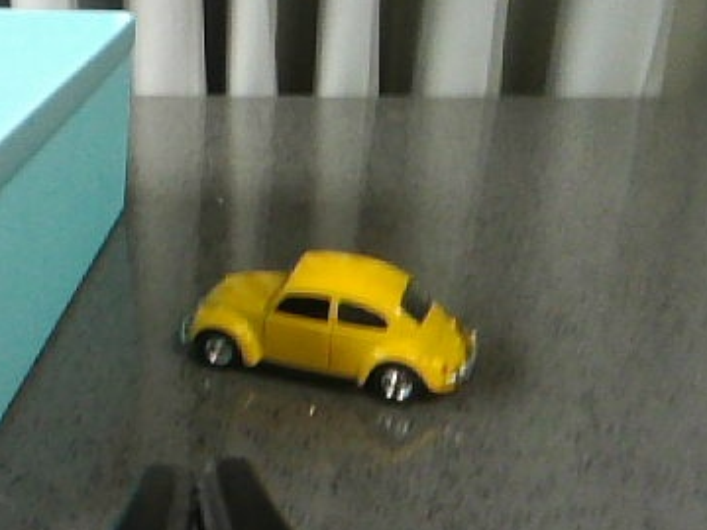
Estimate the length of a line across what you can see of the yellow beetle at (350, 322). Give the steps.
Physical size ≈ 10.5 cm
Edges: (206, 294), (476, 347)
Size in pixels = √((476 − 206)² + (347 − 294)²) = 275 px
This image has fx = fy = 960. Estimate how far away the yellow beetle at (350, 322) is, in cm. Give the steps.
Depth = focal length × physical size / size in pixels = 960 × 10.5 / 275 = 36.7 cm
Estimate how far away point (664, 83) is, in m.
0.753
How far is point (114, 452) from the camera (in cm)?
32.6
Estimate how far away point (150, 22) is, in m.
0.757
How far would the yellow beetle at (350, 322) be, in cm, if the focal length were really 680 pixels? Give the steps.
Depth = focal length × physical size / size in pixels = 680 × 10.5 / 275 = 26.0 cm
